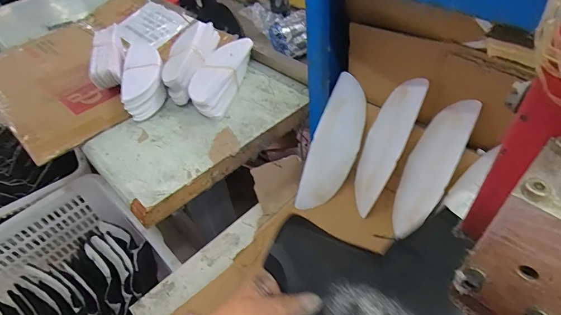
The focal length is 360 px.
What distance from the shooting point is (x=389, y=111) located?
1.678 ft

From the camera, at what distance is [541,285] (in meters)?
0.12

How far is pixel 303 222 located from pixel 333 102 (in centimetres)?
25.5

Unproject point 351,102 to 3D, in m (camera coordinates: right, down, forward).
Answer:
(0.110, -0.085, 0.547)

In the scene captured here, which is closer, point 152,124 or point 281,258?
point 281,258

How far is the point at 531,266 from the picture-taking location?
0.12m

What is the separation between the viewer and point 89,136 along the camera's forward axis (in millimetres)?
682

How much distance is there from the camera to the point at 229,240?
0.56m

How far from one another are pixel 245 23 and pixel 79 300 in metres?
0.70

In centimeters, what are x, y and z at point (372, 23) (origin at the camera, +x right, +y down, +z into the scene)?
(12.3, -17.9, 47.3)

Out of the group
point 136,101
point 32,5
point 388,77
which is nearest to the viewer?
point 388,77

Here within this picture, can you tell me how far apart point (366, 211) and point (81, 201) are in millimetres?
657

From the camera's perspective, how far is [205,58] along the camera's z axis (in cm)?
74.5

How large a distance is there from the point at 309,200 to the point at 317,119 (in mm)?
132

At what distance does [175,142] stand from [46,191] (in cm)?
40.7

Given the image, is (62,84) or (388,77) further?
(62,84)

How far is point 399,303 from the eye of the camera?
30.9cm

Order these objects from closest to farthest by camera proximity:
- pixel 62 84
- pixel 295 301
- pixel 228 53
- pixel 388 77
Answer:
pixel 295 301, pixel 388 77, pixel 228 53, pixel 62 84

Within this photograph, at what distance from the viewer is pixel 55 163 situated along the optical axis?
0.90 meters

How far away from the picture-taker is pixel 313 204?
58.0 centimetres

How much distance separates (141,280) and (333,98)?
20.08 inches

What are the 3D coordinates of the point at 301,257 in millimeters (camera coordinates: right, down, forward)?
(20, 96, 339)

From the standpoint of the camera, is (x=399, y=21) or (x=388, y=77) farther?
(x=388, y=77)
